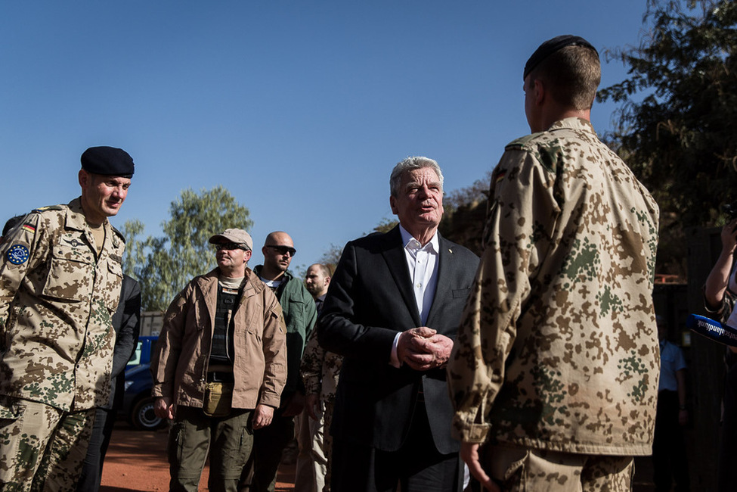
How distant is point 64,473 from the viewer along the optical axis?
3750 mm

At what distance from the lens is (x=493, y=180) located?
2.20 meters

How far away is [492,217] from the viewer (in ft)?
6.87

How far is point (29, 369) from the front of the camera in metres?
3.46

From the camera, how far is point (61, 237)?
371 centimetres

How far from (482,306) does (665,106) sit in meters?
14.9

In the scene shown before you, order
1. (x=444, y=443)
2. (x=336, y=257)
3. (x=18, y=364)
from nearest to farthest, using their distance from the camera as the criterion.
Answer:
(x=444, y=443)
(x=18, y=364)
(x=336, y=257)

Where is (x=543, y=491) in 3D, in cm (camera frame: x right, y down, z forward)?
(51, 72, 187)

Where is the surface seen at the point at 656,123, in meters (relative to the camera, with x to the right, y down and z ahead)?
(6.74, -2.88, 14.94)

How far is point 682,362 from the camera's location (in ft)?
27.9

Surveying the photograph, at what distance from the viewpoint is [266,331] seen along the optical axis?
5.18m

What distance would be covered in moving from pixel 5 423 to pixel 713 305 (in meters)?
4.24

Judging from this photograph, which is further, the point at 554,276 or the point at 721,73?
the point at 721,73

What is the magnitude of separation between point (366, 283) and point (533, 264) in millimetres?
1271

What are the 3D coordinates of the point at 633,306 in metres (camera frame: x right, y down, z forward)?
(0.86, 0.20, 2.08)

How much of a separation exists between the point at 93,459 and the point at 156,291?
59246mm

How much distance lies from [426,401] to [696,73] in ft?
46.4

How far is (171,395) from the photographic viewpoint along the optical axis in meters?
4.80

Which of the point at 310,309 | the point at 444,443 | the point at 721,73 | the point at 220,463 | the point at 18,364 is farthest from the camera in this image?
the point at 721,73

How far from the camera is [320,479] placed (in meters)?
6.02

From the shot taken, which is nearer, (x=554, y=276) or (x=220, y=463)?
(x=554, y=276)

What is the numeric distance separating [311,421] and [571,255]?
15.0 ft

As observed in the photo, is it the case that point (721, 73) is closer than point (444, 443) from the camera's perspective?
No
